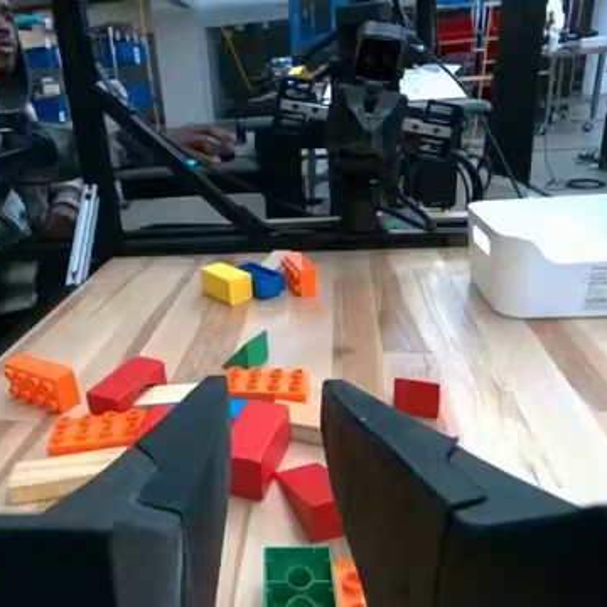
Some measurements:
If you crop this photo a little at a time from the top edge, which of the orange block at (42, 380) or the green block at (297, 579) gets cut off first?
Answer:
the orange block
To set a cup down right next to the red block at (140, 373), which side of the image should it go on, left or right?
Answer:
left
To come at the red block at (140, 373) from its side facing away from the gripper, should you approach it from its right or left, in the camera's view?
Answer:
left
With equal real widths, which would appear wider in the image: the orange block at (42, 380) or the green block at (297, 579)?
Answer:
the green block
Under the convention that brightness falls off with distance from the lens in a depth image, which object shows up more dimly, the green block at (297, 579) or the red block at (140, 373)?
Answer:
the red block
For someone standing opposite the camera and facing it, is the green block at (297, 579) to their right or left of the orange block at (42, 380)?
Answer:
left
